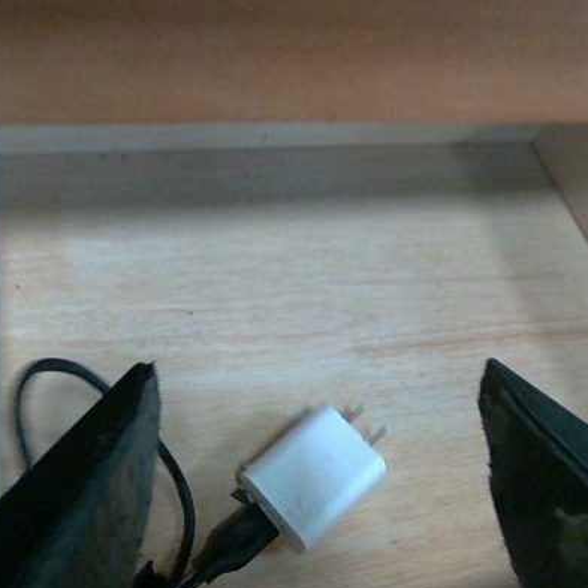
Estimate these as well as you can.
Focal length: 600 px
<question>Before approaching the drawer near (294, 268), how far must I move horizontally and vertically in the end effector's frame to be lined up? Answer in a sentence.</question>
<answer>It's 1.4cm to the right and 8.9cm down in the gripper's frame.</answer>
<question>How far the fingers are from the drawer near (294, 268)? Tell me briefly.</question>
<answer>approx 21.8cm</answer>
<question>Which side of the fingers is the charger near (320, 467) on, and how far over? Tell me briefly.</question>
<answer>1.9cm to the right, more or less.</answer>
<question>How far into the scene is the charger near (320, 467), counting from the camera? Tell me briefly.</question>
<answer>Somewhere near 24.3cm.</answer>
